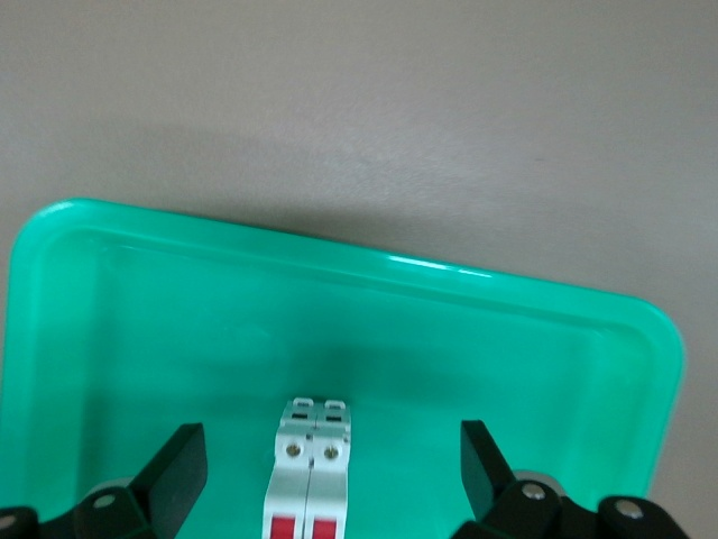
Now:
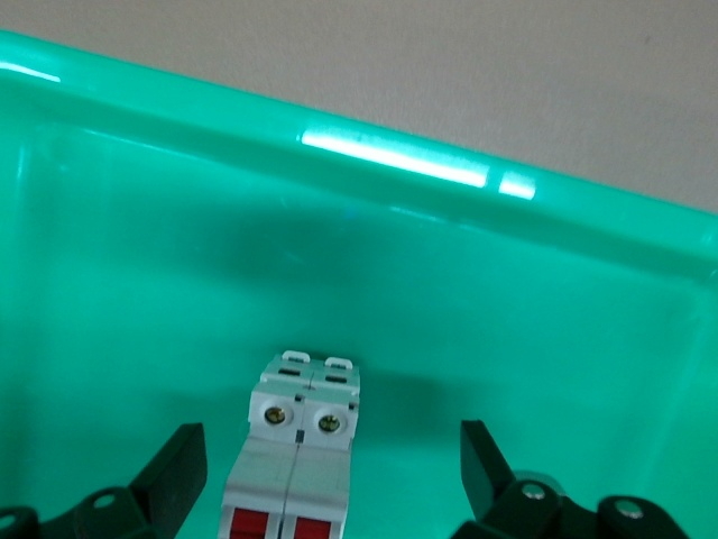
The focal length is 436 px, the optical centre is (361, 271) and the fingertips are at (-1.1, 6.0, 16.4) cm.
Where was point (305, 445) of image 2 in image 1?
[315, 468]
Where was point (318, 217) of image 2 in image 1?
[313, 299]
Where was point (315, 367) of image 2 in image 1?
[318, 410]
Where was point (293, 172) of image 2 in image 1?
[293, 271]
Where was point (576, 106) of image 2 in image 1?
[493, 208]
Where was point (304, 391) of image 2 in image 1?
[312, 431]
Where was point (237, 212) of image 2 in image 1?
[252, 300]
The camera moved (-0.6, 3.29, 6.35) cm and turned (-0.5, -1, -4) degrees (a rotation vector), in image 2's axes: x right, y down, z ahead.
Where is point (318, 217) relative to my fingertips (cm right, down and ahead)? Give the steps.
In image 1: (313, 299)
Lens distortion: small
With the camera's turn undone = (313, 299) rotated by (0.5, 1, 4) degrees = (319, 292)
Parallax in y = 292 − 217 = 75 px
Pixels from centre = 292 − 271 = 21 px
Depth = (focal length × move down − pixels from centre × move ahead) ÷ parallax = (436 × 3.29 − 21 × 6.35) ÷ 75 = (1434.44 − 133.35) ÷ 75 = 1301.09 ÷ 75 = 17.3 cm
Right of the camera = (x − centre x) × depth ÷ focal length = (318 − 361) × 17.3 ÷ 436 = -1.7 cm
Down from the camera = (y − centre y) × depth ÷ focal length = (217 − 271) × 17.3 ÷ 436 = -2.1 cm
From the fingertips = (right, down, depth) − fingertips = (-1.7, -2.1, 17.3) − (-1.1, 6.0, 16.4) = (-0.6, -8.1, 0.9) cm
Between the fingers? no
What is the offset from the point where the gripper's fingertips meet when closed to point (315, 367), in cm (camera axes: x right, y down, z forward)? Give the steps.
In image 1: (318, 410)
Lens distortion: small
With the camera's turn undone = (318, 410) rotated by (0.5, 1, 4) degrees = (316, 403)
Parallax in y = 403 − 367 = 36 px
Pixels from centre = 403 − 271 = 132 px
Depth = (focal length × move down − pixels from centre × move ahead) ÷ parallax = (436 × 3.29 − 132 × 6.35) ÷ 36 = (1434.44 − 838.2) ÷ 36 = 596.24 ÷ 36 = 16.6 cm
Right of the camera = (x − centre x) × depth ÷ focal length = (315 − 361) × 16.6 ÷ 436 = -1.8 cm
Down from the camera = (y − centre y) × depth ÷ focal length = (367 − 271) × 16.6 ÷ 436 = 3.7 cm
From the fingertips = (right, down, depth) − fingertips = (-1.8, 3.7, 16.6) − (-1.1, 6.0, 16.4) = (-0.7, -2.3, 0.2) cm
Between the fingers? no
